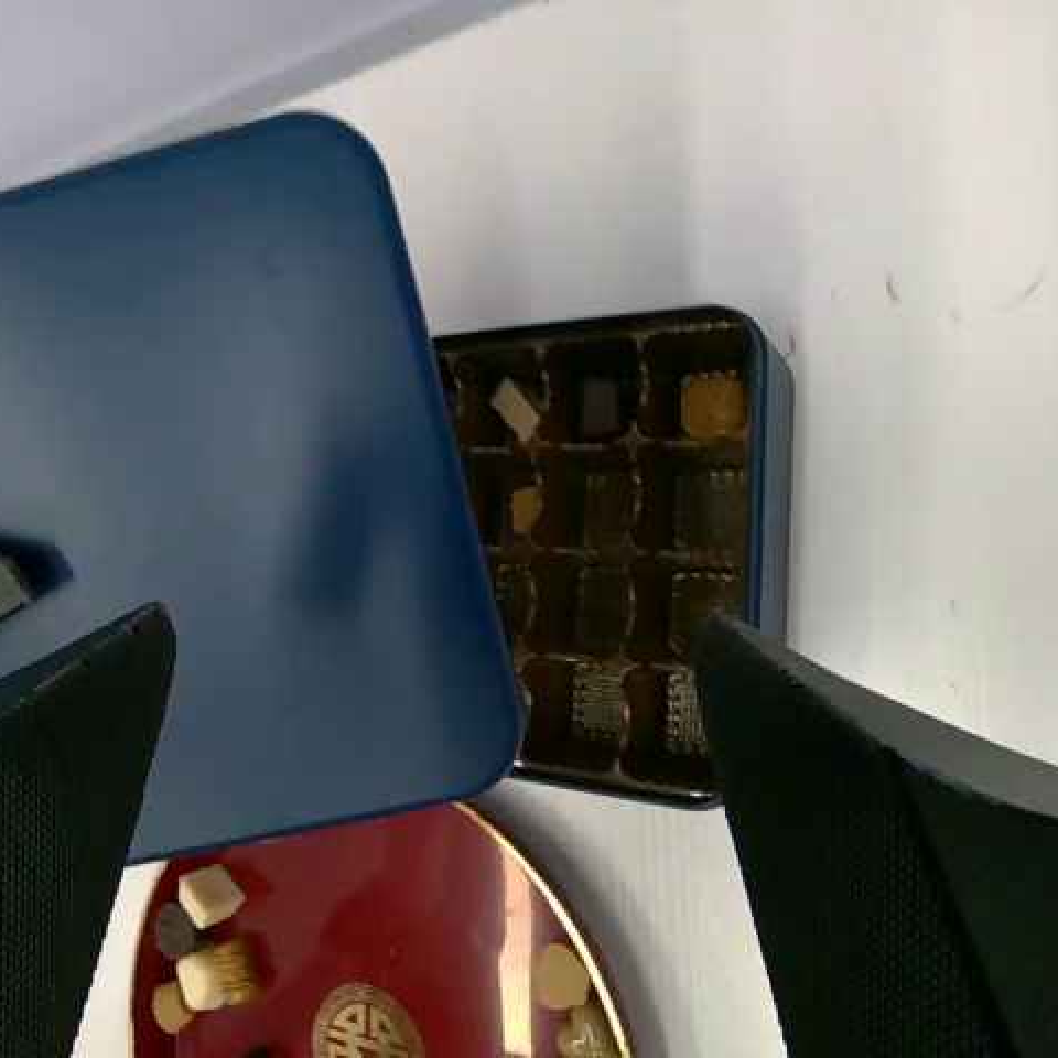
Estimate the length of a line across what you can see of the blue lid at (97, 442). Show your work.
Actual span ≈ 18.1 cm
Edges: (32, 188), (202, 845)
Span in the image = √((202 − 32)² + (845 − 188)²) = 679 px
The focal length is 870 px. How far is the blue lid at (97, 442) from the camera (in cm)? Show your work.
Depth = focal length × actual span ÷ span in the image = 870 × 18.1 ÷ 679 = 23.2 cm
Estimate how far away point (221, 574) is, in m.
0.23
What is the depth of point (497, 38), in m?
0.46
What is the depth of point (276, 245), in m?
0.21
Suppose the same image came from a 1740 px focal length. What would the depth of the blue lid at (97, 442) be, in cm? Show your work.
Depth = focal length × actual span ÷ span in the image = 1740 × 18.1 ÷ 679 = 46.4 cm
